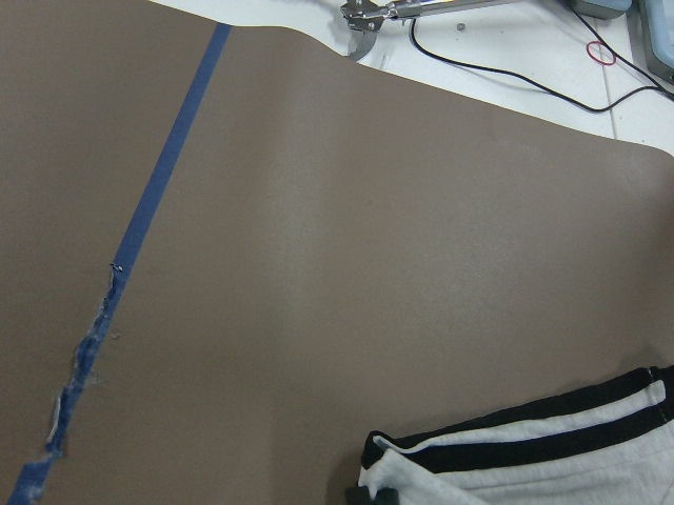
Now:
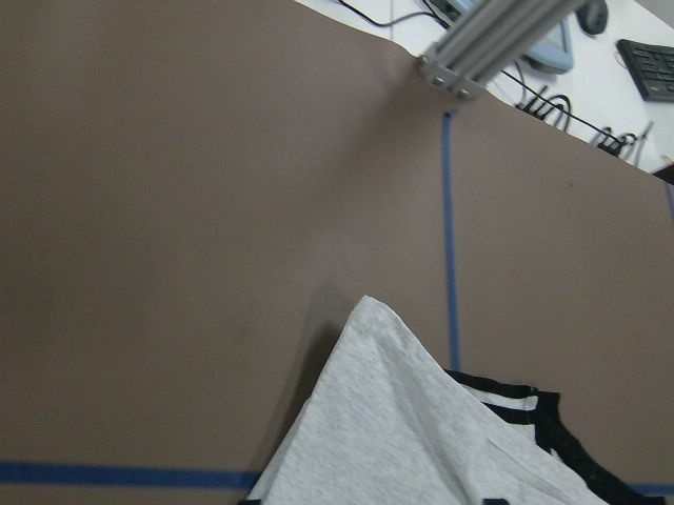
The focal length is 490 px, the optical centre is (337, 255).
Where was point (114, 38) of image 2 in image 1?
[345, 202]
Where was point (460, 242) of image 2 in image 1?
out of view
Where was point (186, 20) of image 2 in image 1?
[418, 167]
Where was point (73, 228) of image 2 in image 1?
[315, 465]
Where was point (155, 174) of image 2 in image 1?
[401, 375]
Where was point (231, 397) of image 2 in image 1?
out of view
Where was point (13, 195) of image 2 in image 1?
[249, 423]
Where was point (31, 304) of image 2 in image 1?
out of view
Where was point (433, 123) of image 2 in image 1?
out of view
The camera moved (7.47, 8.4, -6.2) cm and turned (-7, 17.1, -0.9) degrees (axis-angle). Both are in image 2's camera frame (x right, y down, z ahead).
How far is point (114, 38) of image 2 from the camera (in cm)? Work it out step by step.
Match in image 1: (345, 202)
Lens distortion: small
Without the rotation = (345, 202) rotated by (7, -17.1, 0.9) degrees = (195, 135)
Parallax in y = 135 - 38 = 97 px
Pixels from centre = 135 - 255 = -120 px
Depth = (focal length × move down - pixels from centre × move ahead) / parallax = (490 × 8.4 - (-120) × (-6.2)) / 97 = (4116 - 744) / 97 = 3372 / 97 = 34.8 cm
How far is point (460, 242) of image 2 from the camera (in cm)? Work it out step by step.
Match in image 1: out of view, so can't triangulate
Depth ≈ 43.6 cm
